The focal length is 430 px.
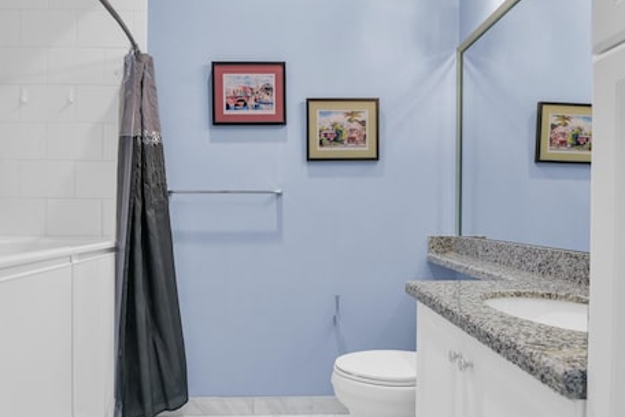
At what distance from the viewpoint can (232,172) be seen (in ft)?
7.01

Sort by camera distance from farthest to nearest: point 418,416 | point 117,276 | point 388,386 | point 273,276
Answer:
point 273,276
point 117,276
point 388,386
point 418,416

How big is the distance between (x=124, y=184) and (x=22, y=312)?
2.71 feet

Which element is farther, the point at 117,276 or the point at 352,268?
the point at 352,268

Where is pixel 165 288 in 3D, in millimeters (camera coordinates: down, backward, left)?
(354, -1878, 651)

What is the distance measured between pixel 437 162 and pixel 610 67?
1.67 m

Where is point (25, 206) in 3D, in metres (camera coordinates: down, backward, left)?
(-0.01, -2.04, 1.39)

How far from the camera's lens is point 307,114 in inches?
84.3

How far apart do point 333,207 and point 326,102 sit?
1.73 ft

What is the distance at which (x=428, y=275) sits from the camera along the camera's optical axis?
86.7 inches

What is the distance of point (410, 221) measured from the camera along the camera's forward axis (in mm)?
2201

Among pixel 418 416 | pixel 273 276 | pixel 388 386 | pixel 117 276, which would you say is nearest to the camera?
pixel 418 416

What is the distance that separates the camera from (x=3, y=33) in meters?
2.04

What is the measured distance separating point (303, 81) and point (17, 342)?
1.62m

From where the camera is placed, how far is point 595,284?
578 mm

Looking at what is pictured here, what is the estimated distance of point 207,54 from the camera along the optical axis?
213cm

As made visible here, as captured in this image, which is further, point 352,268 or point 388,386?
point 352,268

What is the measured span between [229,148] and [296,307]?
34.0 inches

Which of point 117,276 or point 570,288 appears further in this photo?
point 117,276

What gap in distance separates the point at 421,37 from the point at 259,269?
1423mm

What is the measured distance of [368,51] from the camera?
2182 millimetres

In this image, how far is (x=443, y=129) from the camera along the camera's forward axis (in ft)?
7.27

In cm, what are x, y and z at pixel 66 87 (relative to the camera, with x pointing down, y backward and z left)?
(-58, -204, 118)
